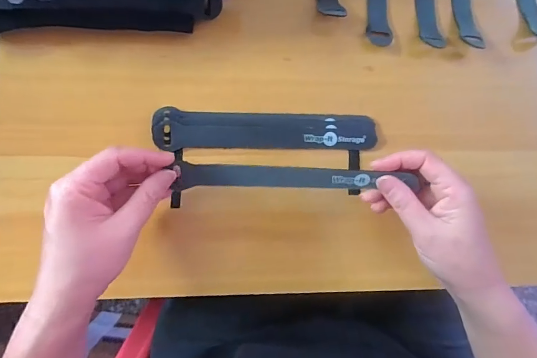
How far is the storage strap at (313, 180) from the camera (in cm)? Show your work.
Opposite edges: (178, 177), (418, 178)
Real span ≈ 19.6 cm
Span in the image = √((418 - 178)² + (178 - 177)²) = 240 px
Focal length ≈ 350 px
Depth = focal length × real span / span in the image = 350 × 19.6 / 240 = 28.6 cm
